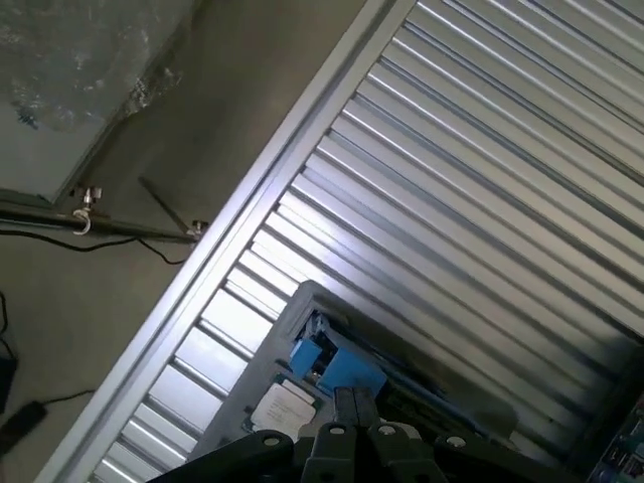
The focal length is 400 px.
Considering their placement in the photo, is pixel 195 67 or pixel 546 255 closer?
pixel 546 255

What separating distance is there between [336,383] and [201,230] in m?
0.721

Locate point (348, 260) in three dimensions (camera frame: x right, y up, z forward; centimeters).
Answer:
(2.3, -1.2, 34.0)

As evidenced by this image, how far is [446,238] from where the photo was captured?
0.339 metres

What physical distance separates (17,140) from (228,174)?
22.17 inches

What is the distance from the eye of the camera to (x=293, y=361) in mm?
177

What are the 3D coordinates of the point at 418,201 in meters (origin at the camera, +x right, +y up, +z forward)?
(0.083, 0.038, 0.341)

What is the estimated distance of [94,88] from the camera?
41.48 inches

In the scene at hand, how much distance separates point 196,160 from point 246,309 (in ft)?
3.275

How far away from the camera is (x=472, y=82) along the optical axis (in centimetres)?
34.8

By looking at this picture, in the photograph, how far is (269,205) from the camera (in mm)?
342

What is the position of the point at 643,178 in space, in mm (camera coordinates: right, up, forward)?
(279, 58, 339)

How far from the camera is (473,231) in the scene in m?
0.339

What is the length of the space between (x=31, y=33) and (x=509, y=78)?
1.154 m

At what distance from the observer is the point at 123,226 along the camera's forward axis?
48.8cm

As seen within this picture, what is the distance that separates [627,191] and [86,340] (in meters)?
1.341

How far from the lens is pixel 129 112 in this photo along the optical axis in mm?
1119

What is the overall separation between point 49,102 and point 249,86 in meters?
0.547

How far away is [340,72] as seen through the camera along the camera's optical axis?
352 millimetres

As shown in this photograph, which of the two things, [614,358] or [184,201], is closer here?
[614,358]
